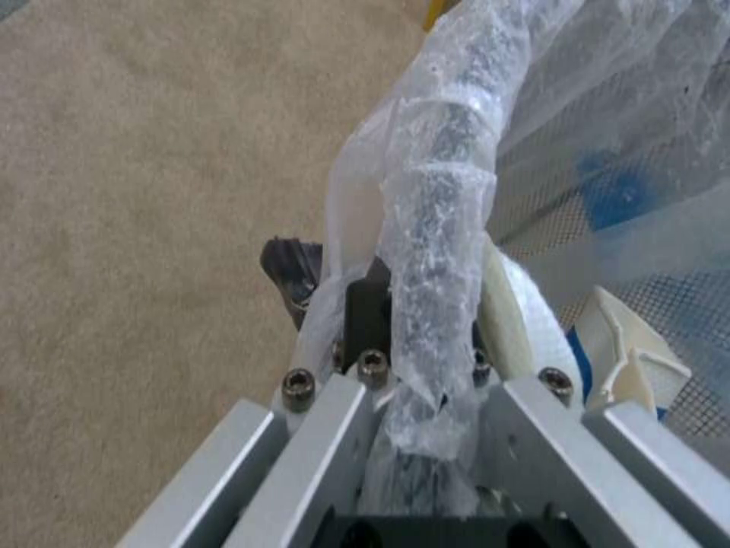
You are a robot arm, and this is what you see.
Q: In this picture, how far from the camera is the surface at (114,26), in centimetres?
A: 58.1 centimetres
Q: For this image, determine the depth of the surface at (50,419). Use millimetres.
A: 346 millimetres
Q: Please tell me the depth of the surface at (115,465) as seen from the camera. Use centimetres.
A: 34.7 centimetres
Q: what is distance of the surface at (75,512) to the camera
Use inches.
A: 12.7 inches
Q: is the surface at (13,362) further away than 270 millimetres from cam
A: Yes
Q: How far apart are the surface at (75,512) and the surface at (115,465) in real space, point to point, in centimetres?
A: 3.8 centimetres
